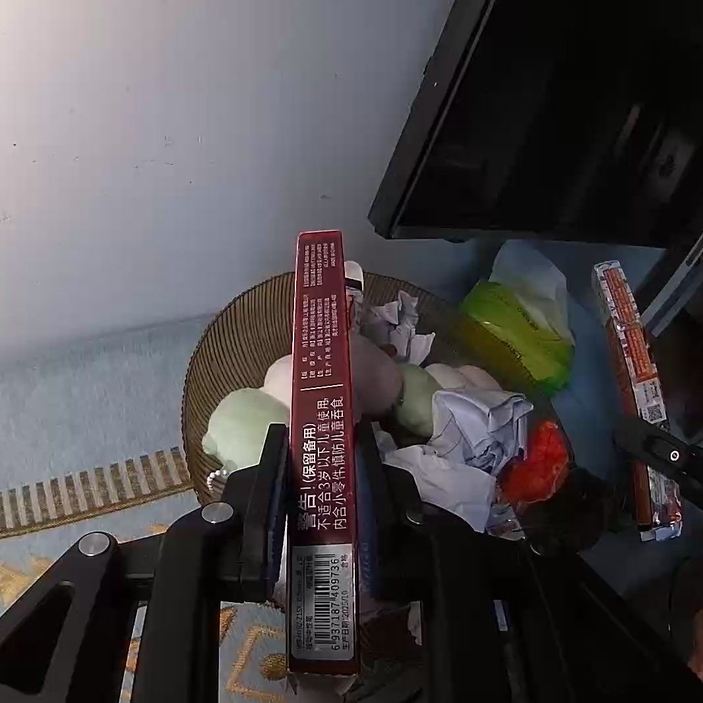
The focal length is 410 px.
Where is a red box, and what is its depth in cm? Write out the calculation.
Position in the image: (322, 418)
Opposite edges: (290, 455), (354, 454)
Size in pixels = sqrt((354 - 290)^2 + (455 - 454)^2) = 64 px
Real size ≈ 1.7 cm
Distance from the camera = focal length * real size / size in pixels = 410 * 1.7 / 64 = 10.9 cm
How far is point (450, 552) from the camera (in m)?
0.07
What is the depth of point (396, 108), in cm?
25.5
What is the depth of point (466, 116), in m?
0.15
